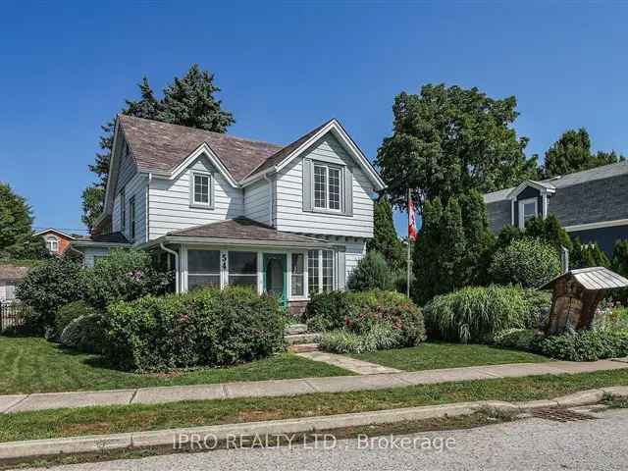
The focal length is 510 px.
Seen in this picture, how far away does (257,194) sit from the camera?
18906 mm

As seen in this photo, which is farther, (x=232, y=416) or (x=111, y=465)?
(x=232, y=416)

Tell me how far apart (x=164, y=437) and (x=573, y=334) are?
9.78 m

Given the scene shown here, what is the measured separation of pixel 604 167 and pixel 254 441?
28.0 m

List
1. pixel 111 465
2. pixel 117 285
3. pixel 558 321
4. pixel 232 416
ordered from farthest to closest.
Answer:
pixel 117 285 > pixel 558 321 > pixel 232 416 > pixel 111 465

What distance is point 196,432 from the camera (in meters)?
5.70

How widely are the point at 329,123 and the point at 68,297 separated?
35.5 feet

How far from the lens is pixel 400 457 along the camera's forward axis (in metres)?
5.04

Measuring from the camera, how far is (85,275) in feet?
52.9

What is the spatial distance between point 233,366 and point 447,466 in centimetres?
623

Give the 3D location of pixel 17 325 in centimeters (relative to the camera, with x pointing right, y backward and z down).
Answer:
(-1054, -1814, 319)

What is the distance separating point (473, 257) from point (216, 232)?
9145 mm

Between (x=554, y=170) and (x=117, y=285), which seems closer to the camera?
(x=117, y=285)

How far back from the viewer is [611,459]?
493 cm

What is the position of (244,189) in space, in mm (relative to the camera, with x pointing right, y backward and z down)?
(-2657, -19625, -1752)

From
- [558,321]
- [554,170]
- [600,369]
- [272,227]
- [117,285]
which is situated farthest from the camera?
[554,170]

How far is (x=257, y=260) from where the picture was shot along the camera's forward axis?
54.8ft

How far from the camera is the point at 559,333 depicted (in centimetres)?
1207

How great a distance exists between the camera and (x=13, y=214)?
59.2 metres

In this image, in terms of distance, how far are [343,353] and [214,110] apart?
1159 inches

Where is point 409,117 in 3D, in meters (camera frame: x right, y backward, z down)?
(6.96, -37.16, -8.60)

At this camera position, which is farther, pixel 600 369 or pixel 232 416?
pixel 600 369

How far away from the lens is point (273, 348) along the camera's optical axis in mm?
11359
